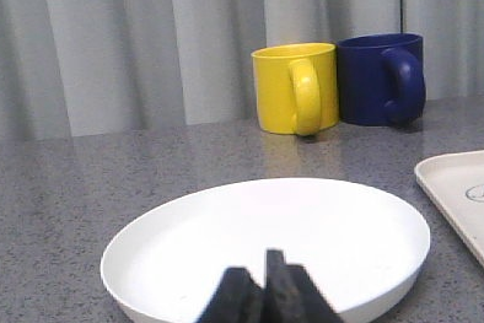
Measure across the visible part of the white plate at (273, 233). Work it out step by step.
True size ≈ 17.8 cm
Edge pixels: (99, 269), (430, 244)
Size in pixels = √((430 - 99)² + (269 - 244)²) = 332 px
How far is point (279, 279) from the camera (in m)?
0.112
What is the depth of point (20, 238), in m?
0.438
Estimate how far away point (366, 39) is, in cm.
66.4
